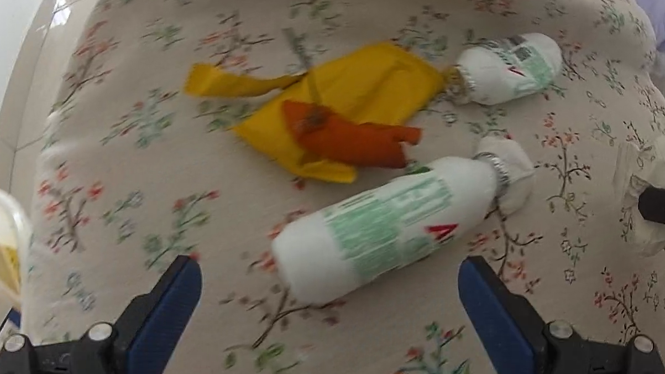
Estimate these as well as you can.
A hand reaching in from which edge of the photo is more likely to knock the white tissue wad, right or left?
Right
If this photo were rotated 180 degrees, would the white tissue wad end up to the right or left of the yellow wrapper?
Left
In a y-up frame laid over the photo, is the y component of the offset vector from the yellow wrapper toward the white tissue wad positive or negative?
Negative
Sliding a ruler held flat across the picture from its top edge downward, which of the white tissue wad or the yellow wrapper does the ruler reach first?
The yellow wrapper
